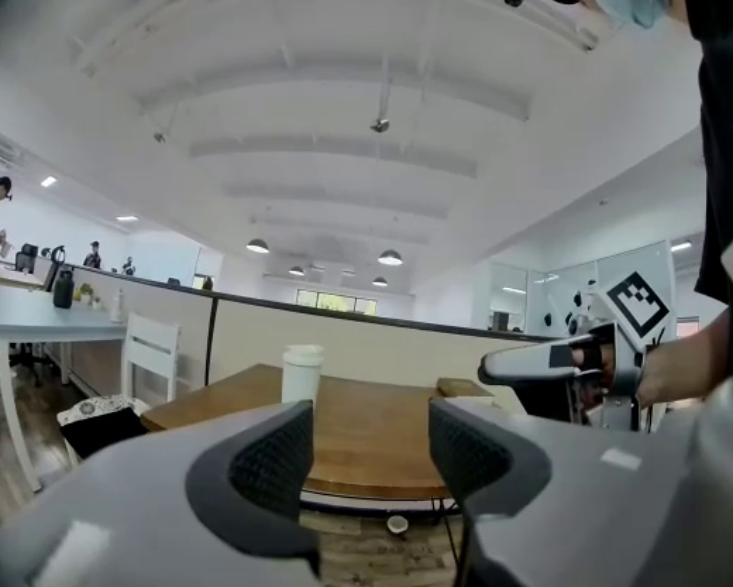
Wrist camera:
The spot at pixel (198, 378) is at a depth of 0.88 meters.
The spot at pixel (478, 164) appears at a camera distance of 2.96 meters.
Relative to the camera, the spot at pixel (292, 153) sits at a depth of 3.32 meters.
